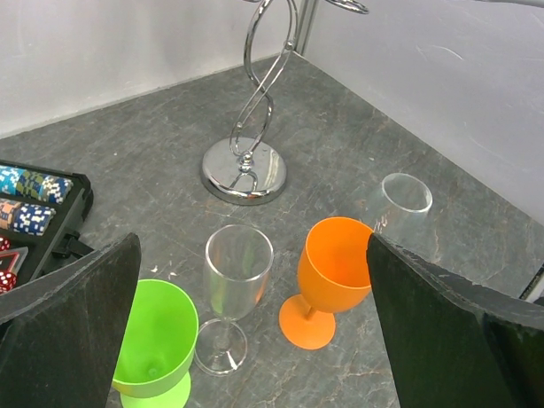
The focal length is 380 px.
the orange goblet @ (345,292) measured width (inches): 2.7
